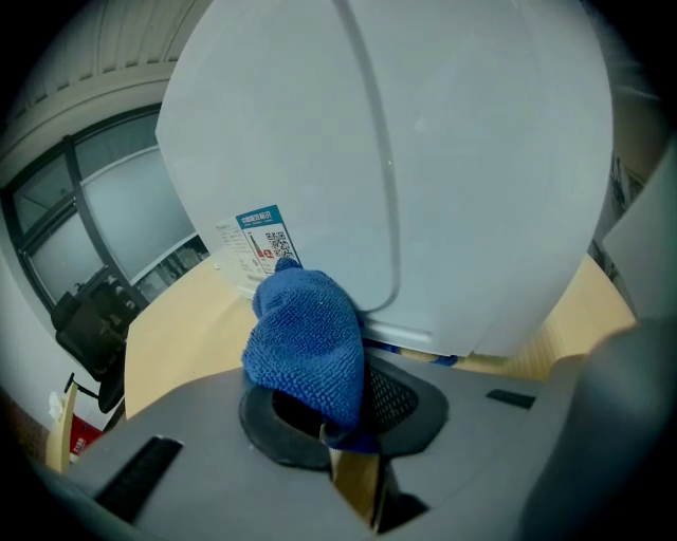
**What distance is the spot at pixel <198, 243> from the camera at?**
about 1.74 m

